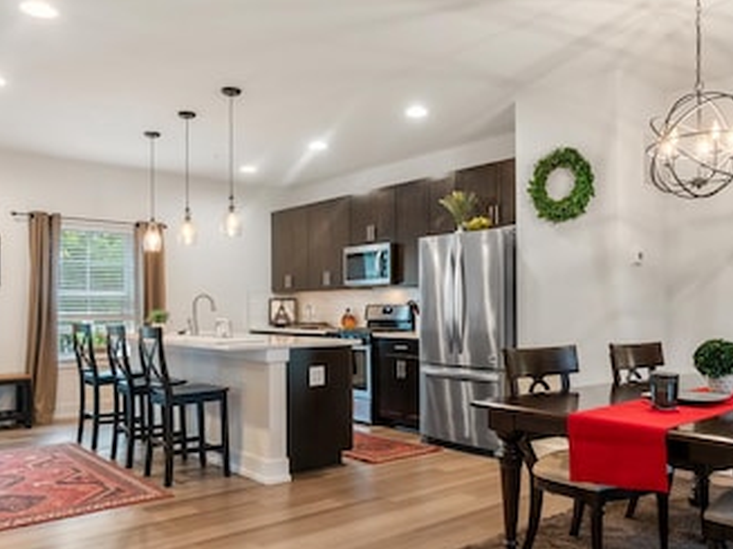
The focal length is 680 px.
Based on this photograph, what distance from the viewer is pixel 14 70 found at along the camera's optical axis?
14.9 ft

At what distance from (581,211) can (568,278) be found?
1.55 ft

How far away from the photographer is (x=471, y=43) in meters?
4.13

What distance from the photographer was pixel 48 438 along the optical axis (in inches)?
234

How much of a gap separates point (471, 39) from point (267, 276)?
201 inches

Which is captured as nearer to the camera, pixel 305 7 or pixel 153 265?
pixel 305 7

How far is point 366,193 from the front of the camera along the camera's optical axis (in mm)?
7319

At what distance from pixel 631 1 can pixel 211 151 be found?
429 centimetres

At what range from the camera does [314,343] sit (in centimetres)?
476

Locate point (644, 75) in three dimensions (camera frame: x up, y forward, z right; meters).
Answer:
(1.34, 4.63, 1.88)

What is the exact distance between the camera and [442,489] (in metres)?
4.14

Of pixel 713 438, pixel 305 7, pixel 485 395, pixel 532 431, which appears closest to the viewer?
pixel 713 438

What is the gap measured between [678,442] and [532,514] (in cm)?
110

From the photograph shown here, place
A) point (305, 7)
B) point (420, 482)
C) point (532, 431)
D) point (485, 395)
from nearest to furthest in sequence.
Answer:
point (532, 431) < point (305, 7) < point (420, 482) < point (485, 395)

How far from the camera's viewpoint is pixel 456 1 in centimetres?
356

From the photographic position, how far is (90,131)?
600 cm

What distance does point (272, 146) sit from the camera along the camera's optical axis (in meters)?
6.58

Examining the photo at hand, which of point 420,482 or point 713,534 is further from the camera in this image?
point 420,482

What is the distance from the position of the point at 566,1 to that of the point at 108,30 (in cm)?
246

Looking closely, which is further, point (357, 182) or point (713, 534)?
point (357, 182)

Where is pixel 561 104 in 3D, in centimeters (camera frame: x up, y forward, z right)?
(119, 483, 137)

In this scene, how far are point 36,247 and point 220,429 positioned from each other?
124 inches

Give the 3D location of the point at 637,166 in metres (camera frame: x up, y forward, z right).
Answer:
(0.73, 4.67, 1.87)
